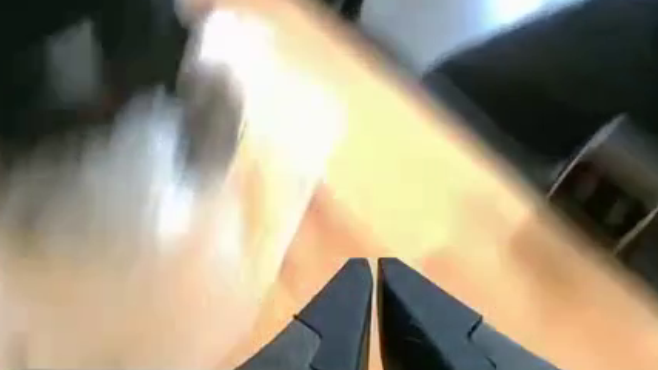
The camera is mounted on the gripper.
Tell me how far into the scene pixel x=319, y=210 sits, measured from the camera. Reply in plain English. About 25.9 cm.
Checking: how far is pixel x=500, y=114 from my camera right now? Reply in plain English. Depth: 58.1 cm.
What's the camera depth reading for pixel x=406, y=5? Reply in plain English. I'd estimate 156.0 cm.
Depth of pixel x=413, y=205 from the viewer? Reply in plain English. It's 26.6 cm away.
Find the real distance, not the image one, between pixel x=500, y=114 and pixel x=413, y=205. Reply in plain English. roughly 36.2 cm
